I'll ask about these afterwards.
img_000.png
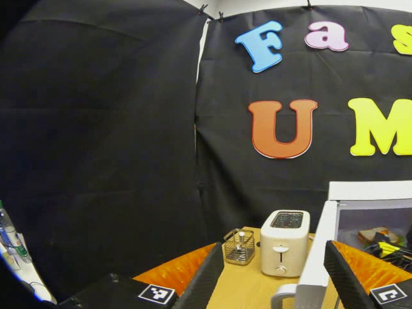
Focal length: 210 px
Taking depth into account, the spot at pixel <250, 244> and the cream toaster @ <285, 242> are 16.1 centimetres apart.
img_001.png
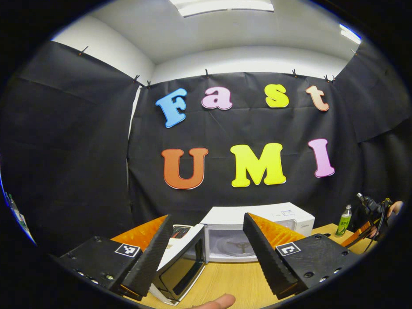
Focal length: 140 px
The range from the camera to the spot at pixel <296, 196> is 67.7 centimetres.
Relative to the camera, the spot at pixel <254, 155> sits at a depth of 82.2 centimetres.
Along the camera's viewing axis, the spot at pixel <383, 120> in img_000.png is 59.4 centimetres out.
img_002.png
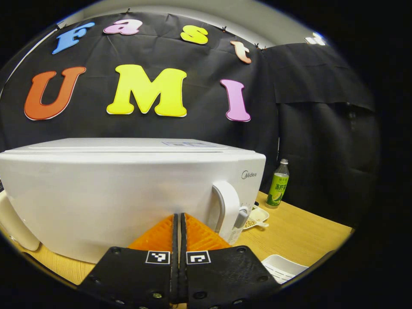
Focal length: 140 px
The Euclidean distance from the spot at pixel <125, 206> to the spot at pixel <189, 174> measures 7.2 centimetres.
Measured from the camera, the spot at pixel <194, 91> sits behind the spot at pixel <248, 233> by 27.5 centimetres.
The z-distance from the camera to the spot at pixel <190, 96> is 56.9 centimetres.
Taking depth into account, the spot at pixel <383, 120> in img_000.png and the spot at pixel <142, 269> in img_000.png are 128.6 centimetres apart.
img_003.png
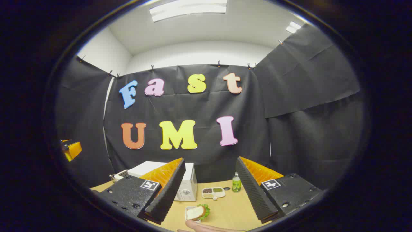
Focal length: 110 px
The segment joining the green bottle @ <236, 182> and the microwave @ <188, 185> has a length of 31.4 centimetres.
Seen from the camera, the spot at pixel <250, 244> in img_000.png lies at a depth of 54.2 centimetres.
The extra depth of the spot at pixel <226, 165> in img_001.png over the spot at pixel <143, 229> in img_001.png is 73.3 centimetres.
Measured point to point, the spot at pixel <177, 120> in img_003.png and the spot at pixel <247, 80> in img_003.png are 91.7 centimetres apart.
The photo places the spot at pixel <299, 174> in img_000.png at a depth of 77.8 centimetres.
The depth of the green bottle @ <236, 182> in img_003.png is 53.1 centimetres.
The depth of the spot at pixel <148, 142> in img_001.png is 92.4 centimetres.
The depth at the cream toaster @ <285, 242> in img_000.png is 40.8 centimetres.
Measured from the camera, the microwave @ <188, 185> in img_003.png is 45.7 centimetres away.
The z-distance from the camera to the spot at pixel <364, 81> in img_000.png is 63.7 centimetres.
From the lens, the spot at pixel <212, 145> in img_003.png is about 90.0 centimetres away.
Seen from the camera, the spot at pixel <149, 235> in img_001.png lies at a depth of 9.4 centimetres.
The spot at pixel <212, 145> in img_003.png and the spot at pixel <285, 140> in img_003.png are 66.0 centimetres apart.
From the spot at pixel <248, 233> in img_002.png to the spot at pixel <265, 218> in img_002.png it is 9.0 centimetres.
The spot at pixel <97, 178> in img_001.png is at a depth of 66.2 centimetres.
